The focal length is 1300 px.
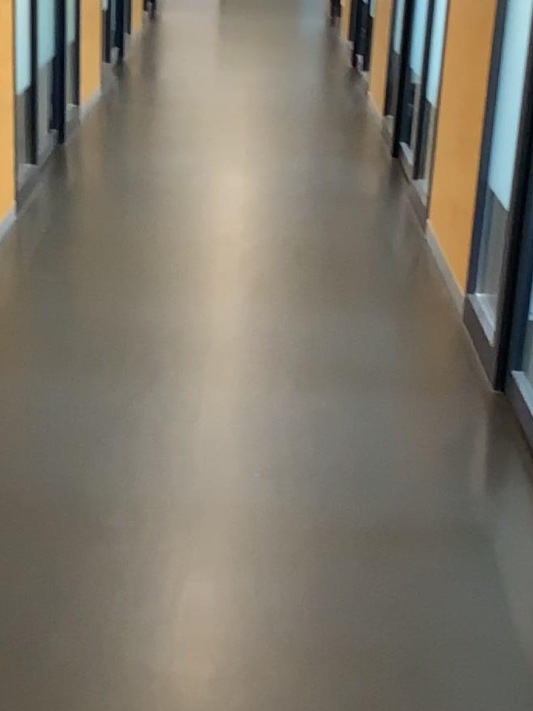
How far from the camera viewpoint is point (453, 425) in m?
3.81

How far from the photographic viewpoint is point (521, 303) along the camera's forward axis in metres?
3.89

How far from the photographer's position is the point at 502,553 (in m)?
3.15

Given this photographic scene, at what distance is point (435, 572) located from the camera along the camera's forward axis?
3.05 m

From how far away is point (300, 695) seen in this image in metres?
2.59

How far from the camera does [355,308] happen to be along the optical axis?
4.66 m

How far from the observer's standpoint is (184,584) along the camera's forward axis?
2.93m

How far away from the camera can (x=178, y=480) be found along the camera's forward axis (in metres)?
3.38

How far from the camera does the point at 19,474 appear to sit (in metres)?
3.35
